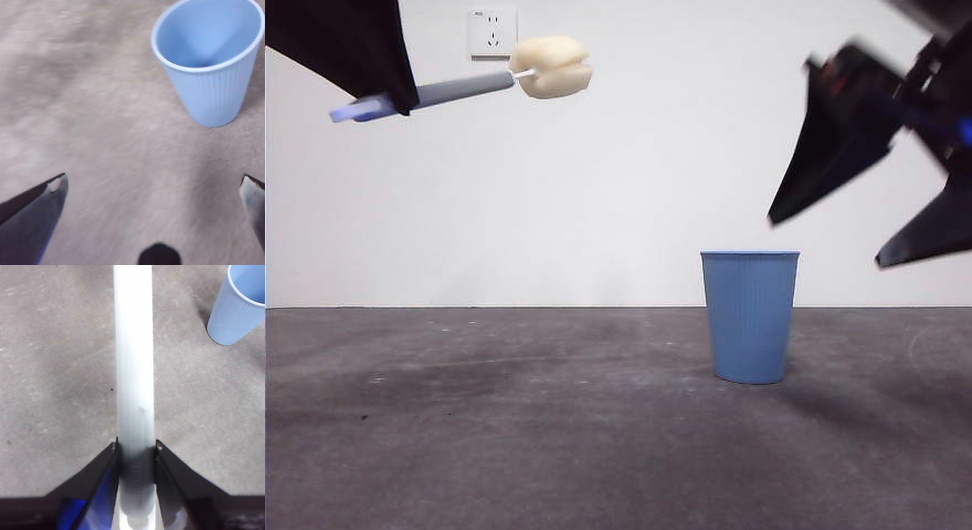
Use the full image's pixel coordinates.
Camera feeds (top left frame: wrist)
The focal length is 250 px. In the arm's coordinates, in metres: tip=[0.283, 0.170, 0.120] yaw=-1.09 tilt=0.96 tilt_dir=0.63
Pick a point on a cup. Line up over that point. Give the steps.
Cup: pixel (211, 72)
Where the gripper would land: (180, 226)
Error right in the picture ≈ 0.038 m
Error up in the picture ≈ 0.077 m
Picture right, in the arm's axes = (cos(yaw), sin(yaw)) = (cos(-1.09), sin(-1.09)) = (0.462, -0.887)
Picture up, in the arm's axes = (-sin(yaw), cos(yaw)) = (0.887, 0.462)
Move = error right × picture right + error up × picture up = 0.038 × (0.462, -0.887) + 0.077 × (0.887, 0.462) = (0.086, 0.002) m
New position = tip + move = (0.283, 0.170) + (0.086, 0.002) = (0.369, 0.172) m
Distance to move = √(0.086² + 0.002²) = 0.086 m
Already lined up (within 0.02 m)? 0.086 ≥ 0.02, so no
